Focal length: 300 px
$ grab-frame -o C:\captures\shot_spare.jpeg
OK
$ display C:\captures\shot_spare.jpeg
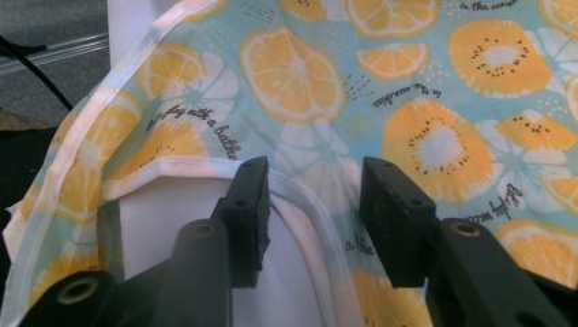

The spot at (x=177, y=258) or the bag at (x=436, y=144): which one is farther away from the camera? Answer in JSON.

{"result": "bag at (x=436, y=144)"}

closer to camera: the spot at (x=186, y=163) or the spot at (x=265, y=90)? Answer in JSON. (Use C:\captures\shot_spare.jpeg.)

{"result": "spot at (x=186, y=163)"}

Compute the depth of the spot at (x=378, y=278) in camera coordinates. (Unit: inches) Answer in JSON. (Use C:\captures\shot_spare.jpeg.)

{"result_in": 3.7}

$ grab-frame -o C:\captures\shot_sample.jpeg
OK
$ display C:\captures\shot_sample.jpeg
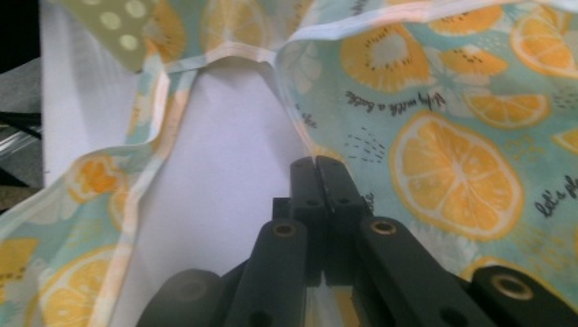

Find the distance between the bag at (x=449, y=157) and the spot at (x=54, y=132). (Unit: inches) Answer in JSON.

{"result_in": 8.6}

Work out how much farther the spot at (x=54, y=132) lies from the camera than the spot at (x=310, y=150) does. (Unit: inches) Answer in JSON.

{"result_in": 2.3}

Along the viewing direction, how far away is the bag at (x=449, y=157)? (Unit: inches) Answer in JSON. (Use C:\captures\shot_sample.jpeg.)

{"result_in": 4.1}

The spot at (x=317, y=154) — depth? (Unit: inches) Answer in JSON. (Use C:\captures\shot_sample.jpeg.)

{"result_in": 4.8}

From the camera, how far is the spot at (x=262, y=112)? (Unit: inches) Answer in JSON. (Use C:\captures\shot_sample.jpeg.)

{"result_in": 6.1}

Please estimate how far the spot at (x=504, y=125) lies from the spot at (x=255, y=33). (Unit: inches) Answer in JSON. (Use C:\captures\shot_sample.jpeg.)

{"result_in": 5.0}

